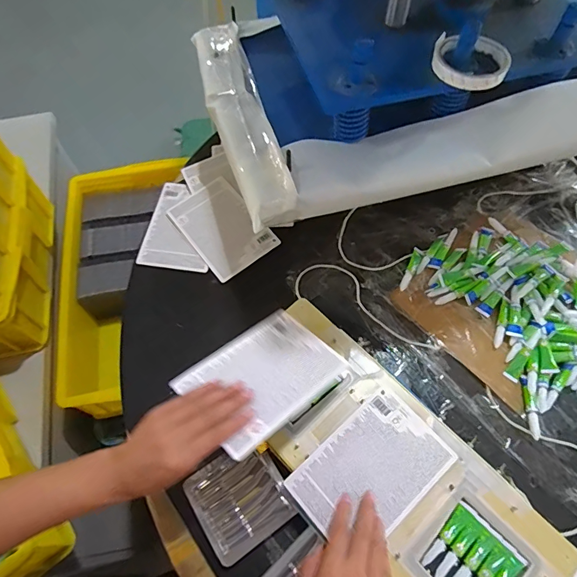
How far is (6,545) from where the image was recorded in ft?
1.198

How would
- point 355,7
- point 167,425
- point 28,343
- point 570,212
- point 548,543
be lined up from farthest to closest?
point 28,343
point 570,212
point 355,7
point 548,543
point 167,425

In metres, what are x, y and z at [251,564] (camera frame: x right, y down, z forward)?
(-0.042, 0.309, 0.461)

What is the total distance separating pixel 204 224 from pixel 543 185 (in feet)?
1.923

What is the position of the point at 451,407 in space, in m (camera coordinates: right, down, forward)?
(0.217, 0.158, 0.547)

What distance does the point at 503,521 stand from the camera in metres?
0.452

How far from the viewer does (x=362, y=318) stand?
60.4 cm

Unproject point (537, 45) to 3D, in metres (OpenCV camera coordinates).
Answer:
(0.327, -0.320, 0.541)

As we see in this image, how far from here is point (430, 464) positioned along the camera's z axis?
1.538 feet

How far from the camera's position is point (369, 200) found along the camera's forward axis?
54.4 cm

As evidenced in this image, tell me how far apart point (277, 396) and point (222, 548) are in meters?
0.189

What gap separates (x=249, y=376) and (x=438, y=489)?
0.819ft

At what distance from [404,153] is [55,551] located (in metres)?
0.742

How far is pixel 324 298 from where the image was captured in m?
0.621

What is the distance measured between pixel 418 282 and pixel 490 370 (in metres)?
0.157

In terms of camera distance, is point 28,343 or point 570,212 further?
point 28,343

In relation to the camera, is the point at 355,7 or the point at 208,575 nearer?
the point at 208,575

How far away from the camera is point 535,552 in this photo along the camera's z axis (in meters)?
0.436

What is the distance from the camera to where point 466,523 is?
1.492ft

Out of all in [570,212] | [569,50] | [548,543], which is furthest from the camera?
[570,212]

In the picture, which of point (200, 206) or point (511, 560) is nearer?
point (511, 560)

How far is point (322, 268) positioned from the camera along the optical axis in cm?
64.1

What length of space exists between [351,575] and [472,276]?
42.5 cm
